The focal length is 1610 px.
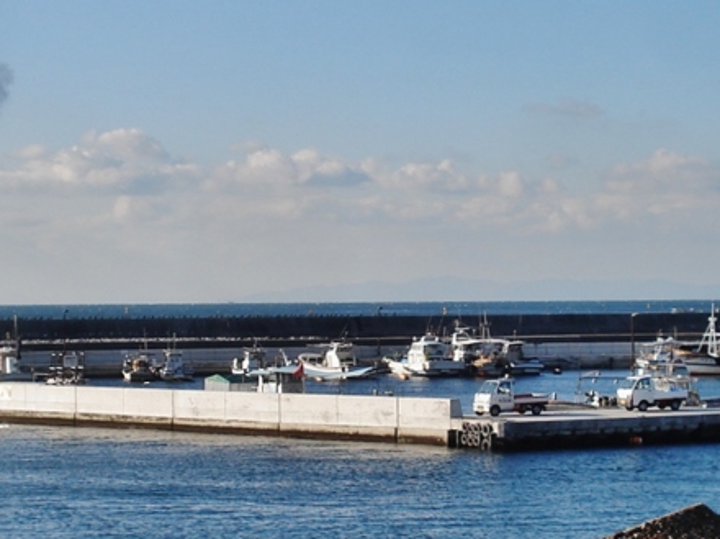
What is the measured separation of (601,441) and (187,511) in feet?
89.2

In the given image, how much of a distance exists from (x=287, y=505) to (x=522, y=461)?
16506 mm

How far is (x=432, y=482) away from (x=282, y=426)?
57.9 feet

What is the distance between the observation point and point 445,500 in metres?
53.9

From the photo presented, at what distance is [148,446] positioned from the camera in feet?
237

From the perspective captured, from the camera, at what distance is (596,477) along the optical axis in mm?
60885

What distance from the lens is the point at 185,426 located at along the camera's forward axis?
78.4 m

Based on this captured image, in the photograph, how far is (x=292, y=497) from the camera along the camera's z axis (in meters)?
54.2

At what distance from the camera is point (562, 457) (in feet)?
221

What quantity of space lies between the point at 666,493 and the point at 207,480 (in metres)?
16.6

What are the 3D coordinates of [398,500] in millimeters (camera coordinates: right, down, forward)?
(1288, 7740, 53800)

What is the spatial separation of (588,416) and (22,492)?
93.4ft

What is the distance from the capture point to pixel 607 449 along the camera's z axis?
70837mm

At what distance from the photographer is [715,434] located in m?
74.5

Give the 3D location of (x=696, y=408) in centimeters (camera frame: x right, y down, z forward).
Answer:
(1638, 679, 7840)

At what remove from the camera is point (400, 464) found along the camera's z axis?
64.3 metres

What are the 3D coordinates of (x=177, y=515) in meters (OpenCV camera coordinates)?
(-5.68, 7.65, 49.94)
